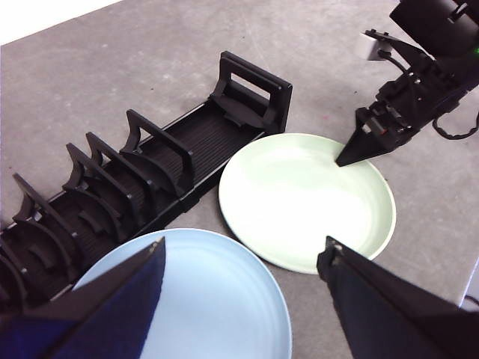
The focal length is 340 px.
Q: Would you say the plate near (287, 197) is less than 18 in from the gripper's fingertips? Answer yes or no.
A: yes
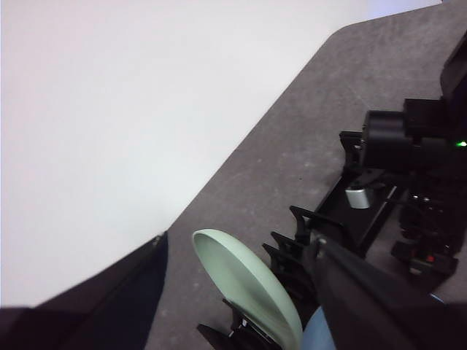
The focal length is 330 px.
Q: Would you say the green plate near (245, 281) is less than 20 in from the gripper's fingertips? Answer yes or no.
A: yes
